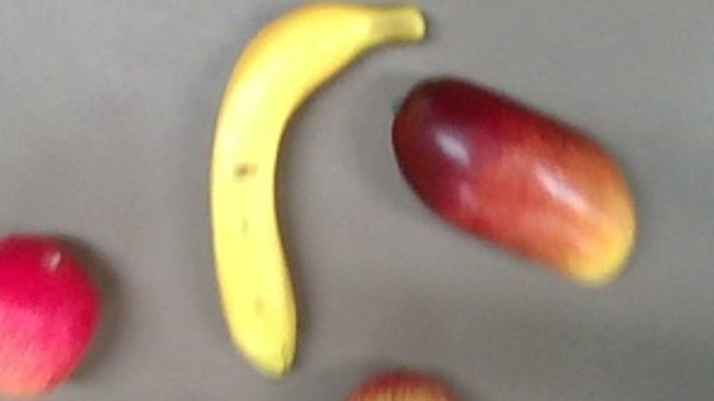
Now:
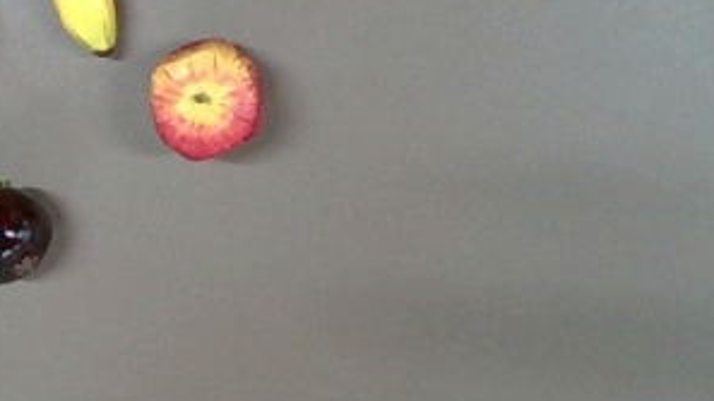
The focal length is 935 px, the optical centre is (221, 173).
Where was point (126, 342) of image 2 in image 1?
out of view
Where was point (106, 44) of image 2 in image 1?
[282, 366]
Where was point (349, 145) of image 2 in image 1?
out of view
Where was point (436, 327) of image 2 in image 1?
out of view
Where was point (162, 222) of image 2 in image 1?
out of view
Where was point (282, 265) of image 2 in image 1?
out of view
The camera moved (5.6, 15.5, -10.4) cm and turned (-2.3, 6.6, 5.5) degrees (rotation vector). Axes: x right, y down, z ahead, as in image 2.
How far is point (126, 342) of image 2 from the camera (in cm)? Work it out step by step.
Match in image 1: out of view, so can't triangulate
Estimated depth ≈ 62.1 cm
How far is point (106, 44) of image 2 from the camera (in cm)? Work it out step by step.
Match in image 1: (282, 366)
Lens distortion: small
With the camera's turn undone = (282, 366) rotated by (2.3, -6.6, -5.5) degrees = (191, 325)
Parallax in y = 325 − 44 = 281 px
Pixels from centre = 325 − 173 = 152 px
Depth = (focal length × move down − pixels from centre × move ahead) ÷ parallax = (935 × 15.5 − 152 × (-10.4)) ÷ 281 = (14492.5 − (-1580.8)) ÷ 281 = 16073.3 ÷ 281 = 57.2 cm
